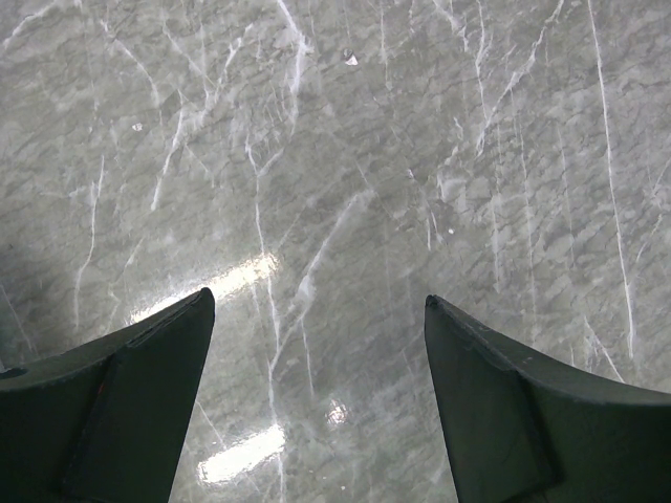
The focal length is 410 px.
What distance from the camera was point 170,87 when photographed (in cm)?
32.0

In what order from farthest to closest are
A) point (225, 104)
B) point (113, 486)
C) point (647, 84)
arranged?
point (647, 84)
point (225, 104)
point (113, 486)

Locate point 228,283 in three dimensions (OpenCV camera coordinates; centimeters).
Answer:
(-7.9, 2.2, 30.8)

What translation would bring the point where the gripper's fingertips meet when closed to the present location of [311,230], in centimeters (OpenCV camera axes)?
(-1.1, -3.6, 16.6)

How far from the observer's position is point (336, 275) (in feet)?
1.027

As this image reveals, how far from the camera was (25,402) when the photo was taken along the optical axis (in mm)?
60

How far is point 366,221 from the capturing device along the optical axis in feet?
1.045

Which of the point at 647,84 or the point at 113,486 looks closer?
the point at 113,486

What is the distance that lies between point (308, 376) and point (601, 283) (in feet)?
0.797

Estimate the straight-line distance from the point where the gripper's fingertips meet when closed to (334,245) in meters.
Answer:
0.168

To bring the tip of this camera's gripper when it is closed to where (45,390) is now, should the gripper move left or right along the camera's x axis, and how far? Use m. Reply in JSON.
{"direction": "left", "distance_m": 0.040}

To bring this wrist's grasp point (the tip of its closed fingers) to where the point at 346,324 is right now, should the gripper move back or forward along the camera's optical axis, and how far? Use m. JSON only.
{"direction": "forward", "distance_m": 0.161}

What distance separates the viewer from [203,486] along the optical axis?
0.961ft

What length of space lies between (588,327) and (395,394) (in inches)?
6.40

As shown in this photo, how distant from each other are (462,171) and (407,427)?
0.664 ft

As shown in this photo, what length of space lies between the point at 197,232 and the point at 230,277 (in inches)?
1.67

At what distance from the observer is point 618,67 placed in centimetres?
34.5

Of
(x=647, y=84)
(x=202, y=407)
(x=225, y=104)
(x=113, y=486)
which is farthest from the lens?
(x=647, y=84)

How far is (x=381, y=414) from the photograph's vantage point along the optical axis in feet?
1.001

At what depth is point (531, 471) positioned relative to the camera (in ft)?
0.230

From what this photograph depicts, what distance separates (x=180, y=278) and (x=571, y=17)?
0.389 m

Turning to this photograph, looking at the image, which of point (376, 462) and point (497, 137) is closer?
point (376, 462)

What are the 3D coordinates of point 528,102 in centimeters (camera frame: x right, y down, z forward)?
(16.1, -12.6, 33.7)

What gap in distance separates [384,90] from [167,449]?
300mm

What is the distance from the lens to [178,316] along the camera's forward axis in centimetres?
11.7

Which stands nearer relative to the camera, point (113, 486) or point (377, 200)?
point (113, 486)

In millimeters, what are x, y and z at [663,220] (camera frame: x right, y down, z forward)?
(271, -28, 334)
